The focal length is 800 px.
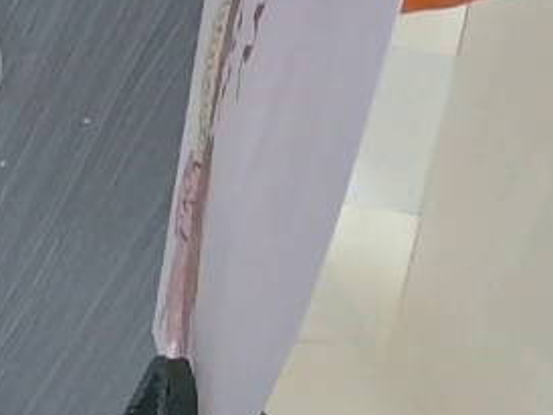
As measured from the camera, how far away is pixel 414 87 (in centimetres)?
39.5

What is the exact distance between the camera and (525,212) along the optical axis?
1.353ft

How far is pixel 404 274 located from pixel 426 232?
0.084ft

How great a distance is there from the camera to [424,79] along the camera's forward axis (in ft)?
1.299

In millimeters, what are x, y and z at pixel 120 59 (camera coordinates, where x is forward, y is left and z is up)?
(394, 78, 73)

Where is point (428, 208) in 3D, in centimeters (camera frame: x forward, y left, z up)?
(41.9, -7.8, -0.1)

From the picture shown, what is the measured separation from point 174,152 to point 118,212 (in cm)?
4.6

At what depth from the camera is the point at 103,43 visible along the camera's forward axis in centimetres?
39.5

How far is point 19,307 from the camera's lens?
0.437m

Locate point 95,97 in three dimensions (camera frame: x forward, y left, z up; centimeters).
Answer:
(40.2, 9.2, 5.5)

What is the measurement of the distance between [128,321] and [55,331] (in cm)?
4.6

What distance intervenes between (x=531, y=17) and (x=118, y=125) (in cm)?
20.6

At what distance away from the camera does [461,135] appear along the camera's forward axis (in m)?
0.411

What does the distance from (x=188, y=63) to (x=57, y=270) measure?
0.136m

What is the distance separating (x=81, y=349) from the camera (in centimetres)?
43.4

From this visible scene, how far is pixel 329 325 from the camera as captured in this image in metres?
0.424

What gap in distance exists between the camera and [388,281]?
1.395ft
